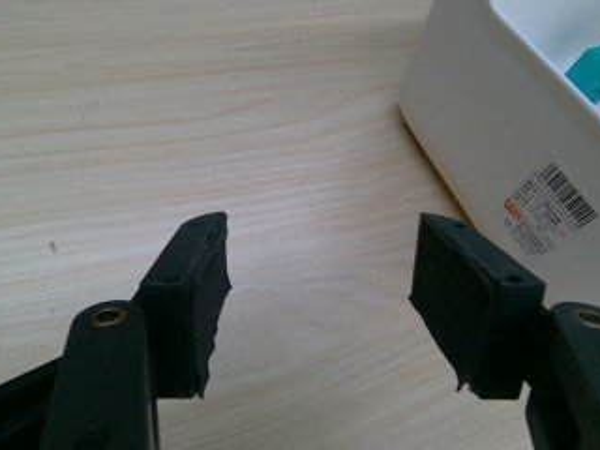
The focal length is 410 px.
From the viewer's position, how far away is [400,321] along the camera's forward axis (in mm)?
178

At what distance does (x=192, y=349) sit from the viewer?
0.075m

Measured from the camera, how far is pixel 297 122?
0.231 meters

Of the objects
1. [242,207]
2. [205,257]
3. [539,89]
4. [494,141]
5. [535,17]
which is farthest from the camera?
[535,17]

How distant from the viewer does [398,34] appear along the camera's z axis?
29.6 cm

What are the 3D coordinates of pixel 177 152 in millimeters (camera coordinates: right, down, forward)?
(-63, -37, 206)

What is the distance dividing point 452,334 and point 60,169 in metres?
0.185

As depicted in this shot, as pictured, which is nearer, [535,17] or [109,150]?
[109,150]

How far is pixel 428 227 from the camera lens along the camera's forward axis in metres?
0.096

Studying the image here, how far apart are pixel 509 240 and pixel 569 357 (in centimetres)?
12.9

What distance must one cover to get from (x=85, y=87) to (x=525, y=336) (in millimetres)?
235

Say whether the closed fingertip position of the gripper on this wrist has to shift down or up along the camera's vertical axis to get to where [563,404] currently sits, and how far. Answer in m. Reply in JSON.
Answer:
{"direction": "down", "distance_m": 0.020}

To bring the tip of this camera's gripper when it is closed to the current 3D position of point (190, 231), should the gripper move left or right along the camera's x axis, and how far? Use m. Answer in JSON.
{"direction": "left", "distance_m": 0.031}

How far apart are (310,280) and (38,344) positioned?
0.358ft

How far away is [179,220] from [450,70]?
0.468 feet

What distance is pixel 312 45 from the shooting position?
27.2 cm

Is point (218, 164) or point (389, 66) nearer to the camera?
point (218, 164)

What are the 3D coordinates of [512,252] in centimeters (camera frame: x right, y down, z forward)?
(9.2, 1.2, 17.9)

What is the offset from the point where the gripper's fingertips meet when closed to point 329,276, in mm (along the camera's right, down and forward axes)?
(7, 16, 70)

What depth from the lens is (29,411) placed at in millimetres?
62

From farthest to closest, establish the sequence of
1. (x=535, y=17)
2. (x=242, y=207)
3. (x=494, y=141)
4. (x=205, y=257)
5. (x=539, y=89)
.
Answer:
(x=535, y=17), (x=242, y=207), (x=494, y=141), (x=539, y=89), (x=205, y=257)

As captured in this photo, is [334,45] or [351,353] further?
[334,45]

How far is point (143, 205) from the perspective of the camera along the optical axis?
0.611ft

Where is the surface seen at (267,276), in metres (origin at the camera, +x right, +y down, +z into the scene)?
(-0.015, 0.023, 0.178)

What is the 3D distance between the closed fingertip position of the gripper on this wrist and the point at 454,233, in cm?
3.7

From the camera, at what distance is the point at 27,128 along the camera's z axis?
0.649 ft

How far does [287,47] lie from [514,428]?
24.1 cm
